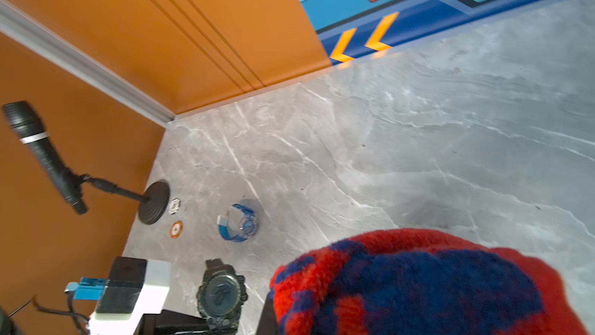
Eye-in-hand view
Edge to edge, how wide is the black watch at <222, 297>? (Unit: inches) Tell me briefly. Width-wise, the black watch at <222, 297> comes in at 2.1 inches.
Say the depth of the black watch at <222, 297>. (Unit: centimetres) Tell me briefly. The black watch at <222, 297> appears at a camera distance of 28.3 centimetres.
